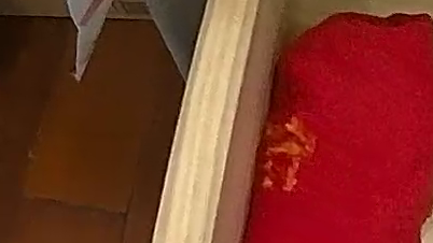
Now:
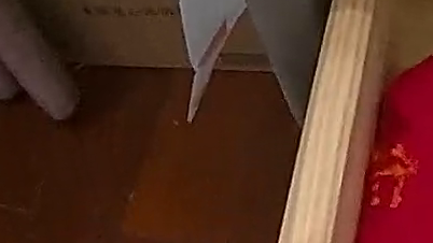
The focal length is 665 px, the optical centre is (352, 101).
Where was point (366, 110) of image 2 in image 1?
[257, 78]
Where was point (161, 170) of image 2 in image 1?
[60, 126]
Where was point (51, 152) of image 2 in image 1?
out of view
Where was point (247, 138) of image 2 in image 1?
[149, 92]
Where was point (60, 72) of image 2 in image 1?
out of view
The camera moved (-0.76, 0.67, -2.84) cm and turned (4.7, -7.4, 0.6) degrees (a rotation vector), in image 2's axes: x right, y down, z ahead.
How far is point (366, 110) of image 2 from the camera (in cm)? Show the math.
Same point in image 1: (257, 78)
Lens distortion: small
Corrected for the turn = (257, 78) rotated by (-4.7, 7.4, -0.6) degrees = (344, 133)
Disparity in y = 133 − 110 = 23 px
Pixels from centre = 133 − 101 = 32 px
Depth = (focal length × move down − pixels from centre × move ahead) / disparity = (665 × 0.67 − 32 × (-2.84)) / 23 = (445.55 − (-90.88)) / 23 = 536.43 / 23 = 23.3 cm
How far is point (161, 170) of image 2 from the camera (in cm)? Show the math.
Same point in image 1: (60, 126)
Lens distortion: too large to triangulate
Estimated depth ≈ 64.4 cm
